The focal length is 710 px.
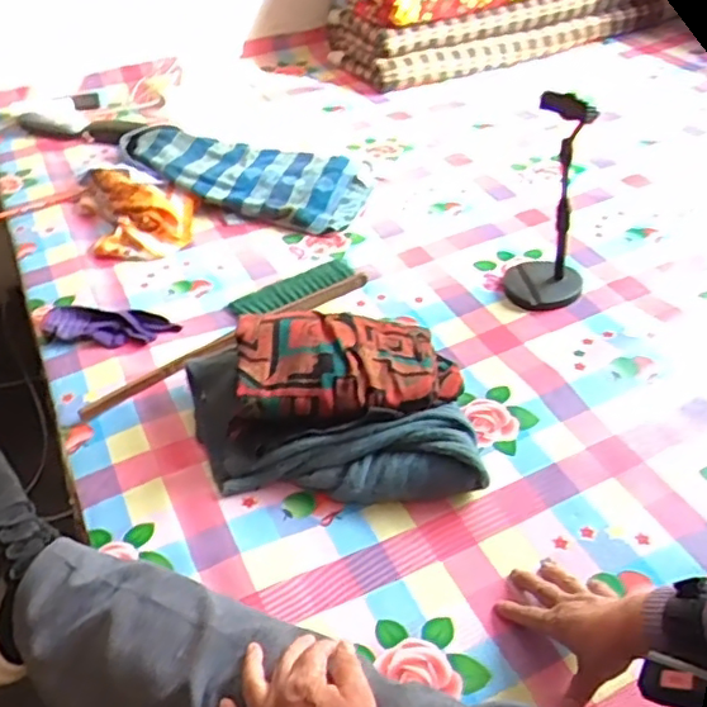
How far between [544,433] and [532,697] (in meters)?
0.33

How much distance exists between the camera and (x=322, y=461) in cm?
83.5

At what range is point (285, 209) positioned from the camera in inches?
50.16

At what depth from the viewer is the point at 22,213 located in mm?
1294

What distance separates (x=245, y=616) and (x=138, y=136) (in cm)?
104.4

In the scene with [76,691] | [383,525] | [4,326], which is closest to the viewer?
[76,691]

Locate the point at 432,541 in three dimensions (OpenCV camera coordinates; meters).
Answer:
(0.088, 0.209, 0.795)

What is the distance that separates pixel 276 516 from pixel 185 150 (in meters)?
0.83

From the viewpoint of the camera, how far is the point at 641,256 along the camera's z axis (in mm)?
1154

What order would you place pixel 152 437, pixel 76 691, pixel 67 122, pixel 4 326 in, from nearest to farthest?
1. pixel 76 691
2. pixel 152 437
3. pixel 67 122
4. pixel 4 326

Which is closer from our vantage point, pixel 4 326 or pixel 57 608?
pixel 57 608

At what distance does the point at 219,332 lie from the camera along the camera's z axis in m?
1.08

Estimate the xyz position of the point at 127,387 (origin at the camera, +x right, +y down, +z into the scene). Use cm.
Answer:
(-30.1, 4.5, 94.9)

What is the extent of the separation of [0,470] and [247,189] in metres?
0.73

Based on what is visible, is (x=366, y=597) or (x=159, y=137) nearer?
(x=366, y=597)

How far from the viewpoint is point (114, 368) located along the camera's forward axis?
39.24 inches

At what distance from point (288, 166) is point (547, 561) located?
896 millimetres

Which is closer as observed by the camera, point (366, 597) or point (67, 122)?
point (366, 597)

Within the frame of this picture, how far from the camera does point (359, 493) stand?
2.703 feet

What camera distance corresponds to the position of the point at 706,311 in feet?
3.42

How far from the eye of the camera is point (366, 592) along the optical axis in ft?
2.47

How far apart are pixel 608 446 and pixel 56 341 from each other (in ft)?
2.58

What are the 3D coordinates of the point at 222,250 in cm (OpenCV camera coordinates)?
(-22.9, -18.0, 124.5)
